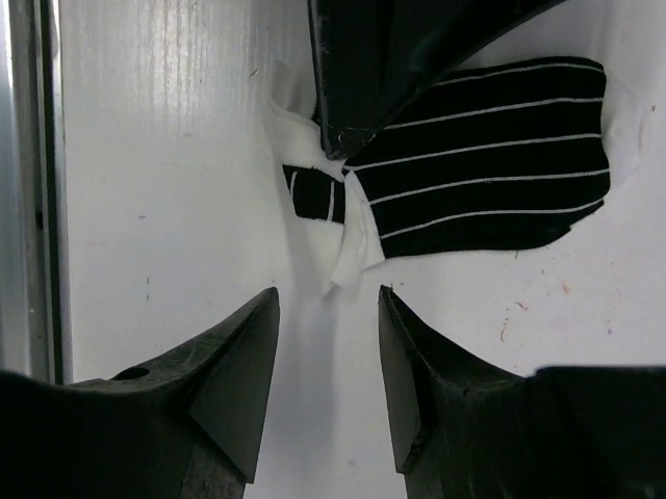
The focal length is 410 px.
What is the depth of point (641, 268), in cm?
22.9
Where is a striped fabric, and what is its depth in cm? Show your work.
Location: (493, 163)
Endpoints: (345, 165), (603, 149)
Size in pixels = √((603 - 345)² + (165 - 149)²) = 258 px
Actual size ≈ 13.0 cm
Depth = focal length · actual size / size in pixels = 410 · 13.0 / 258 = 20.7 cm
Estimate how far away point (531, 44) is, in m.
0.194
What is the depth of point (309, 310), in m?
0.201
